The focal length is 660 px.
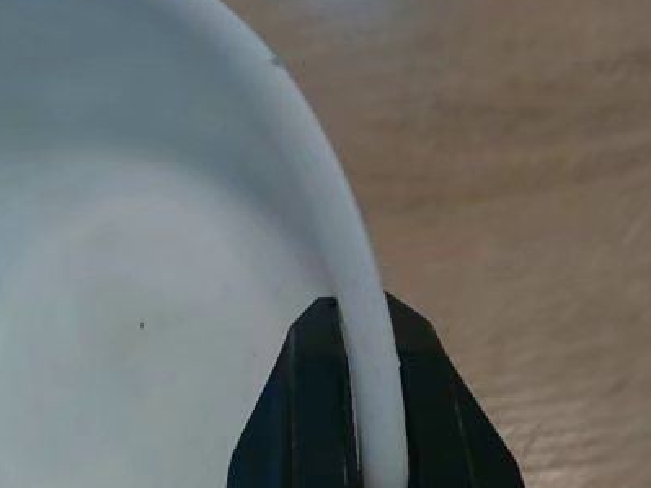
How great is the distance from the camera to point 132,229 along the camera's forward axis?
4.85 inches

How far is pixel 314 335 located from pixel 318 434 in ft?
0.04

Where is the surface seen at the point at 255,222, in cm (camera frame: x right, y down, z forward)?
(-1.2, -0.4, 11.2)

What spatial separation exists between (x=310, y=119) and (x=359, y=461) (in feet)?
0.12

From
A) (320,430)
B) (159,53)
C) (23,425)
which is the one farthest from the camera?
(23,425)

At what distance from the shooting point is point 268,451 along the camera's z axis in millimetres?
68

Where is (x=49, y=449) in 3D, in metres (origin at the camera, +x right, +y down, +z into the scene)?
(-0.054, 0.040, 0.127)

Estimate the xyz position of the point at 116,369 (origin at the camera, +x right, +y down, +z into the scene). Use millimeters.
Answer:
(-40, 24, 123)

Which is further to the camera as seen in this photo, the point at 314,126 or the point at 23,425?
the point at 23,425

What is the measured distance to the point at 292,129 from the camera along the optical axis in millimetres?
76

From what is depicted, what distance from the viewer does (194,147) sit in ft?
0.36

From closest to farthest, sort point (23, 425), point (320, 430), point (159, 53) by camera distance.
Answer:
1. point (320, 430)
2. point (159, 53)
3. point (23, 425)

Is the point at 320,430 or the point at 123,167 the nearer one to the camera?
the point at 320,430

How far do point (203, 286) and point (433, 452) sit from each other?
0.198 feet

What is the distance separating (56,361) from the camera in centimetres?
12.9

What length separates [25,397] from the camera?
0.13 metres

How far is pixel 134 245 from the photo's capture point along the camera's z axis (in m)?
0.12

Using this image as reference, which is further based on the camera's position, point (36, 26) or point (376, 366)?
point (36, 26)

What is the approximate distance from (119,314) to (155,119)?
0.126 ft

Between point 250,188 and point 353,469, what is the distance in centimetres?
5.5

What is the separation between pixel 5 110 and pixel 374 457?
0.306 ft

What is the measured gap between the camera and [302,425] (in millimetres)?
68

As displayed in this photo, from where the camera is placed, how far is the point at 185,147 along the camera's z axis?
0.367ft
